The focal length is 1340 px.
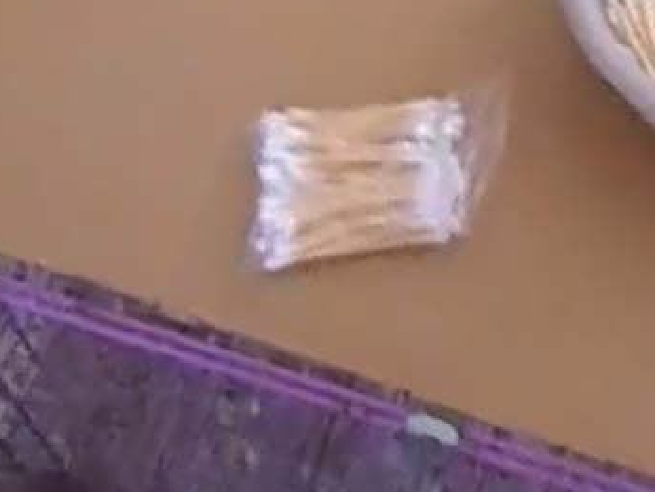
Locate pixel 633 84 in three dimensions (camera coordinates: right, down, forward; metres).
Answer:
(0.115, -0.061, 0.499)

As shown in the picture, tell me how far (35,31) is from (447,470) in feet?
1.76

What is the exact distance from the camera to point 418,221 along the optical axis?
497 mm

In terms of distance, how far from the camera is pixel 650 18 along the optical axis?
1.718 ft

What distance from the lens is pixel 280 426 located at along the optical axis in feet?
3.53

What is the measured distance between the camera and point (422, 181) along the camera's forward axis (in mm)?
498

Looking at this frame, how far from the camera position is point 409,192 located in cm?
49.7

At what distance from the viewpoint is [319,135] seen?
1.718 ft

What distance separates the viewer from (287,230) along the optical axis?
1.638 ft

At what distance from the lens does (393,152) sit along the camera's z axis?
0.51 meters

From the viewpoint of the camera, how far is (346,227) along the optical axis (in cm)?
50.7

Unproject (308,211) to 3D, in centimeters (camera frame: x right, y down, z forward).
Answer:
(-0.7, -1.3, 50.7)

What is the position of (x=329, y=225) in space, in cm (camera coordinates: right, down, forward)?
(0.1, -0.8, 50.6)
